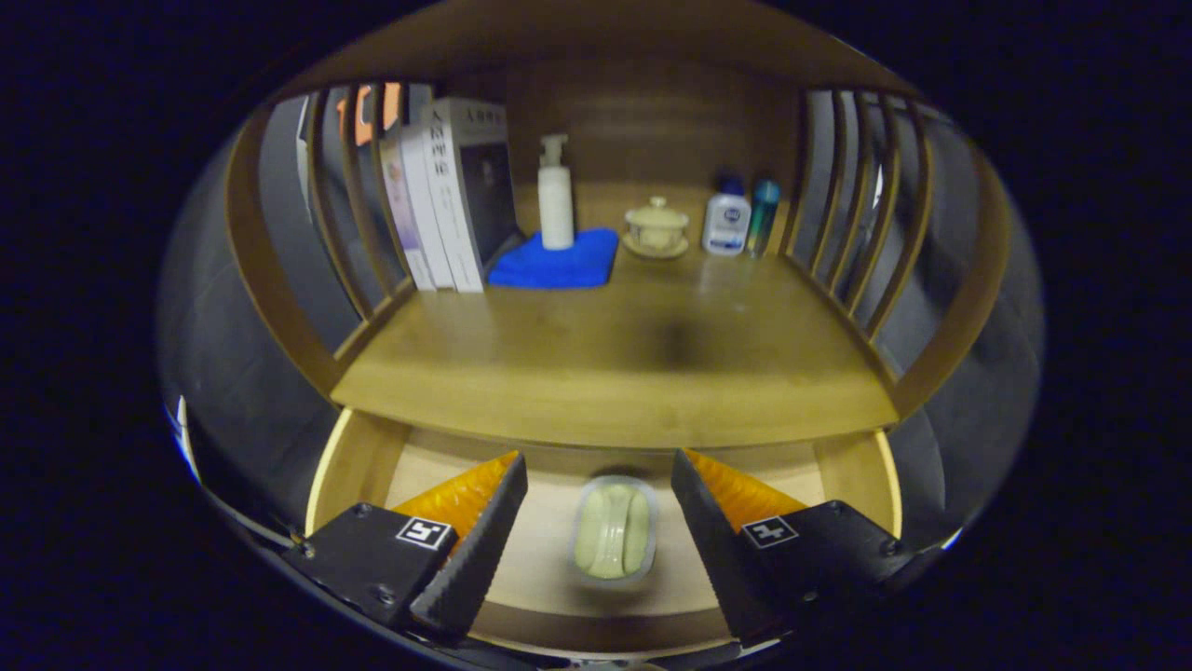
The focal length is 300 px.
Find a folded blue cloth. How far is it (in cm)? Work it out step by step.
Position in the image: (557, 260)
Edge pixels: (496, 262), (614, 257)
Size in pixels = √((614 − 496)² + (262 − 257)²) = 118 px
Physical size ≈ 14.2 cm
Distance from the camera = focal length × physical size / size in pixels = 300 × 14.2 / 118 = 36.1 cm
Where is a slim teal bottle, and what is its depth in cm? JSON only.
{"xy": [763, 217], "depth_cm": 35.3}
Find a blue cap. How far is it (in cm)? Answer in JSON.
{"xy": [733, 186], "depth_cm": 31.9}
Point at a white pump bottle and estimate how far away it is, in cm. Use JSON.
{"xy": [556, 192], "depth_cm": 33.5}
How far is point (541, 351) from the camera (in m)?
0.24
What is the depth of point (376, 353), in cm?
23.8
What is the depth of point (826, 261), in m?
0.29
